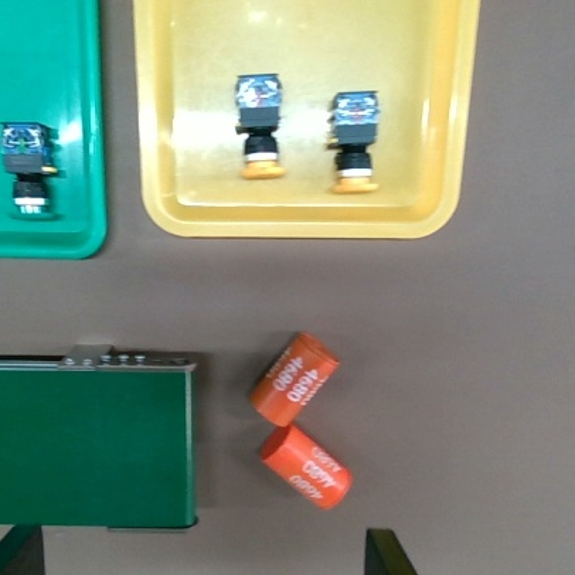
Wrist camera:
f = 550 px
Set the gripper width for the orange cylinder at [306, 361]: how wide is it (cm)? 4.5
